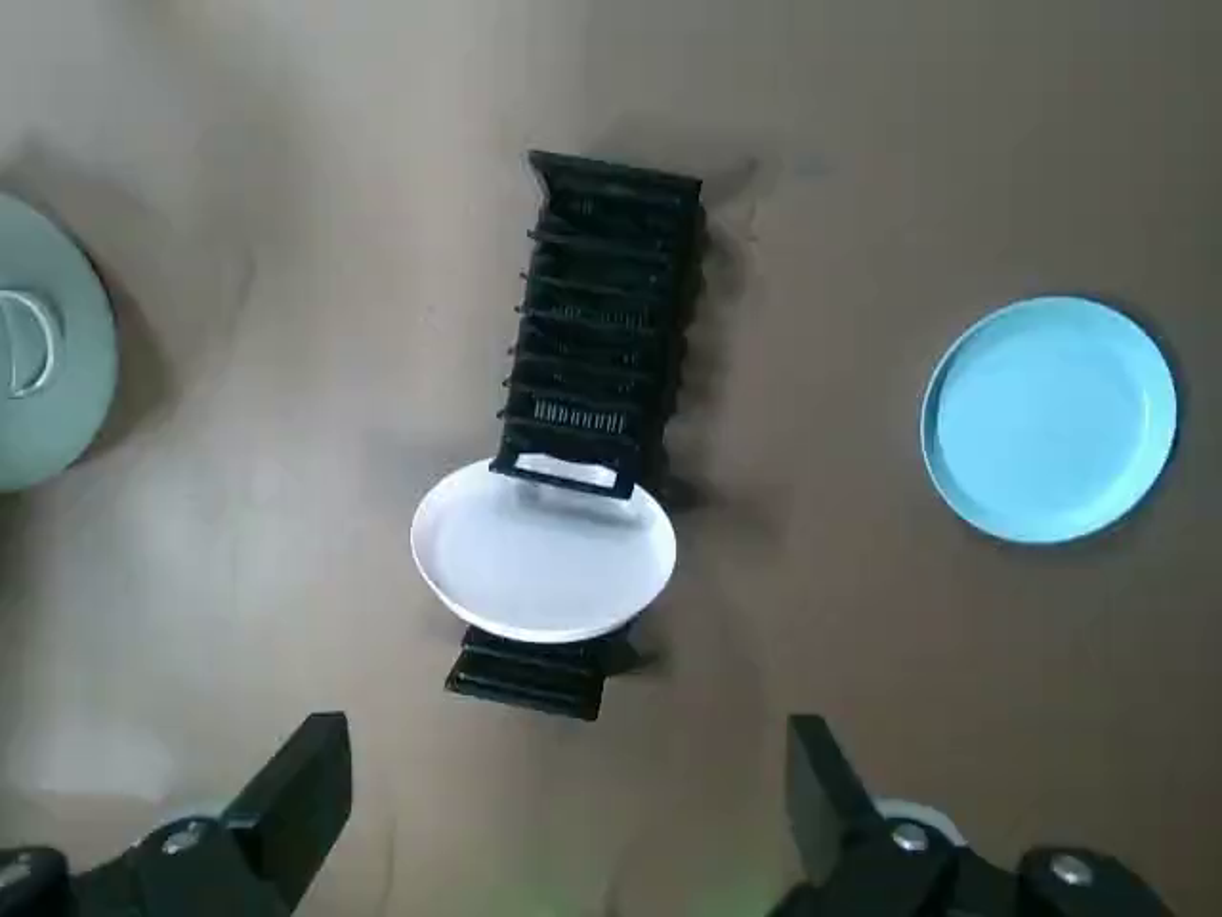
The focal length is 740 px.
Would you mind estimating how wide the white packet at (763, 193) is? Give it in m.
The camera can't see the white packet from here.

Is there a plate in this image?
yes

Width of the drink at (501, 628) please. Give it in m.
No drink in view, so I can't say.

